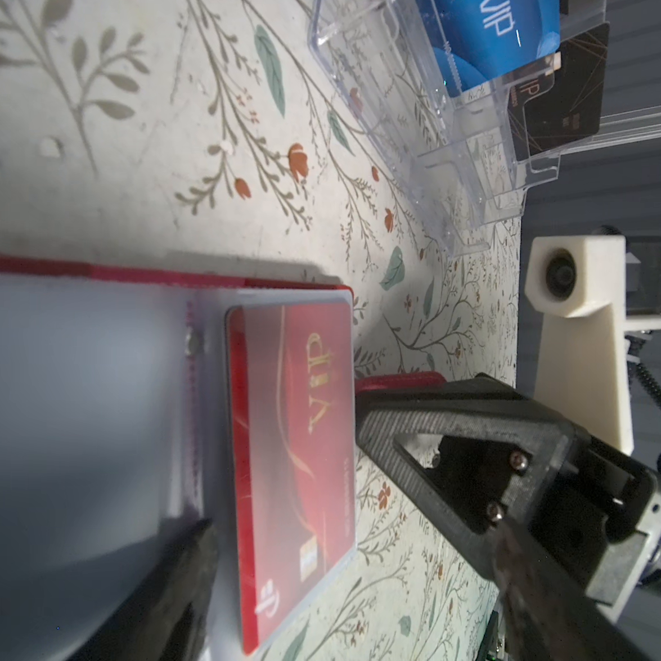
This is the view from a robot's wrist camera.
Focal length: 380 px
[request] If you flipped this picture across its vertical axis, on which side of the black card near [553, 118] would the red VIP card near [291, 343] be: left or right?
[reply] right
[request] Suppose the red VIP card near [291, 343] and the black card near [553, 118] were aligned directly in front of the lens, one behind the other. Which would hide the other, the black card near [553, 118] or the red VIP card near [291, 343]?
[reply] the red VIP card
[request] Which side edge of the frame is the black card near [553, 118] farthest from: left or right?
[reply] left
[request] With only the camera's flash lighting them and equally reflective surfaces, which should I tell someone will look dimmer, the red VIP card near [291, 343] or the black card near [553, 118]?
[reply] the black card
